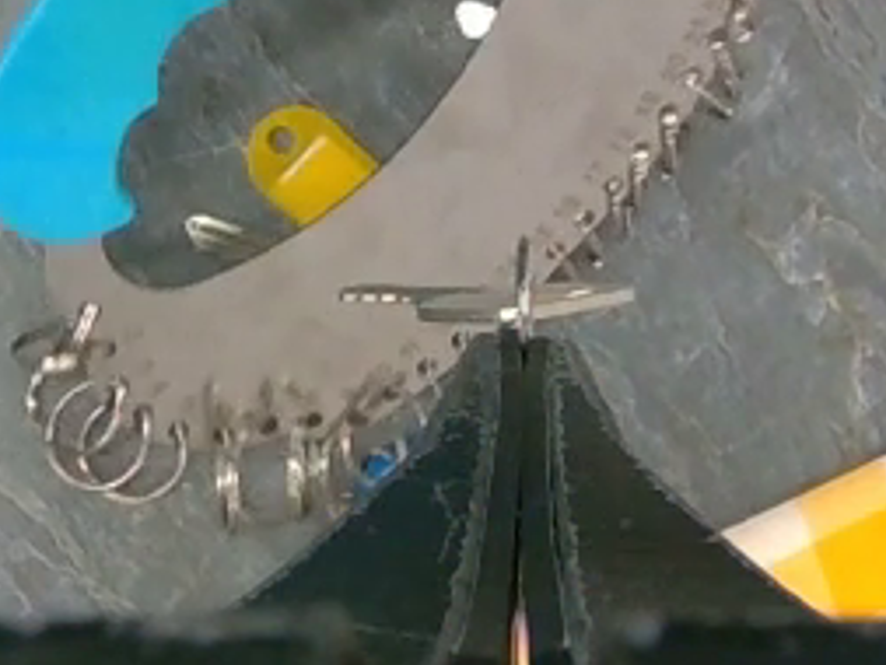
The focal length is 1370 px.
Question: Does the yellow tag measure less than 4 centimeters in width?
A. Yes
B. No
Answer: A

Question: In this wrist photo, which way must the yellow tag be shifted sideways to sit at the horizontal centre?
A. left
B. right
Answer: B

